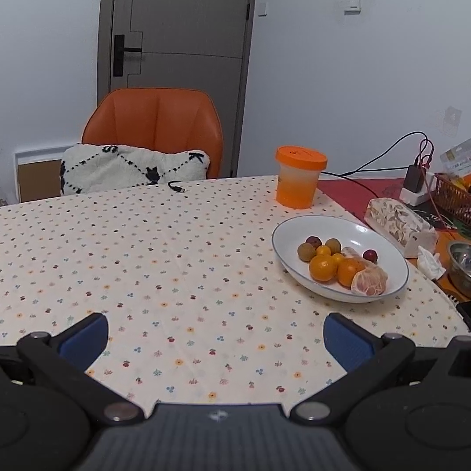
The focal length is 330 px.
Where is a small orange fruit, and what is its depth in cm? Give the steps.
Location: (322, 268)
Edges: (308, 268), (336, 268)
Size in the image = 336 - 308 = 28 px
True size ≈ 3.6 cm
Distance from the camera = focal length × true size / size in the image = 330 × 3.6 / 28 = 42.4 cm
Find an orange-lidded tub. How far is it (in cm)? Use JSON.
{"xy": [302, 165], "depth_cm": 57.1}
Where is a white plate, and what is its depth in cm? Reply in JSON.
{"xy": [292, 231], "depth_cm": 48.9}
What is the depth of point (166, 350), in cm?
31.4
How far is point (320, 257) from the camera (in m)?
0.413
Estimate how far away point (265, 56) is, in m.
1.578
